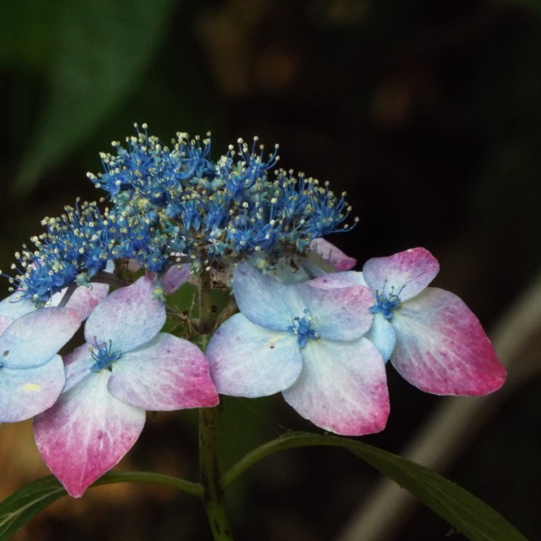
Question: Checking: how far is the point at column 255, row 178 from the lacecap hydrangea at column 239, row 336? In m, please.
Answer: It's about 0.035m.

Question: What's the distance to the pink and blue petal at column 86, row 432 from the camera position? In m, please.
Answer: The depth is 0.254m.

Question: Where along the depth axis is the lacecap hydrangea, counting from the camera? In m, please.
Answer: 0.257m or so.

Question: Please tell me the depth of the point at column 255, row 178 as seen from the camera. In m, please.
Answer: About 0.274m from the camera.

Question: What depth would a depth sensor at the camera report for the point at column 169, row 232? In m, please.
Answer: Roughly 0.270m from the viewpoint.

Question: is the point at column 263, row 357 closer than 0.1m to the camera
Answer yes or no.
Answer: no

